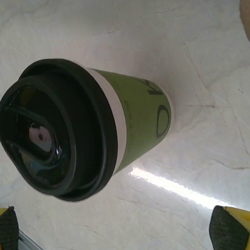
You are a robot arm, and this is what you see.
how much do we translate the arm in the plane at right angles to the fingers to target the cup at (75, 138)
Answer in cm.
left 1.9 and up 1.3
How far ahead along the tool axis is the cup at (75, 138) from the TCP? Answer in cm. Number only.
4.0
